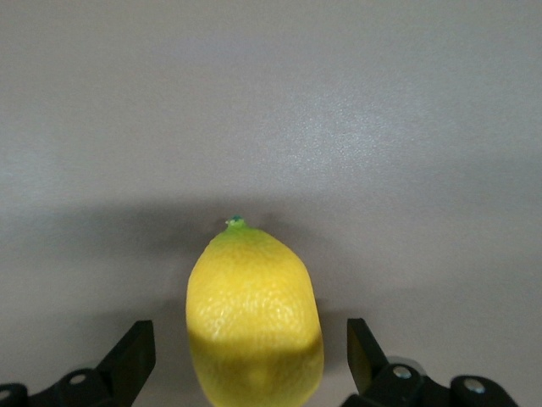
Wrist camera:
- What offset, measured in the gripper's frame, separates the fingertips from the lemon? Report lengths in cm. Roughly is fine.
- Right 0 centimetres, up 2 centimetres, back 3 centimetres.
